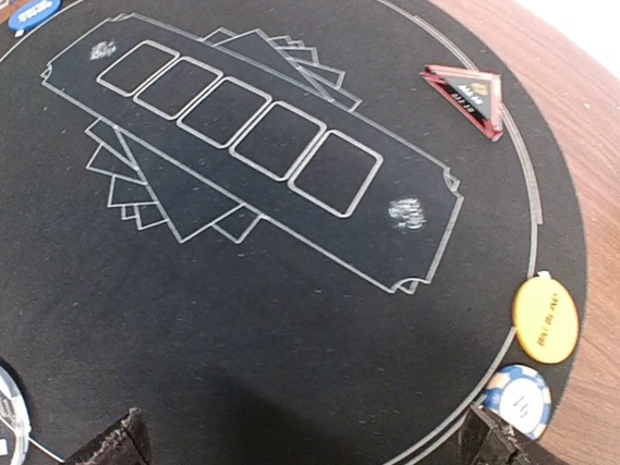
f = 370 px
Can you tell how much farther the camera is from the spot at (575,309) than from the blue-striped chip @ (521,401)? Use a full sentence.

Subtracting the depth of the blue-striped chip @ (521,401) from that of the spot at (575,309) gives 3.4 cm.

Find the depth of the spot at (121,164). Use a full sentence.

The distance from the camera to the spot at (121,164) comes out to 16.9 cm.

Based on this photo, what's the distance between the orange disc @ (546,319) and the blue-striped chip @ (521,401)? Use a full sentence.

The vector from the orange disc @ (546,319) to the blue-striped chip @ (521,401) has a length of 4.9 cm.

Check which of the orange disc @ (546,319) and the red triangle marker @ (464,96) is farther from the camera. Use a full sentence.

Of the orange disc @ (546,319) and the red triangle marker @ (464,96), the one farther from the camera is the red triangle marker.

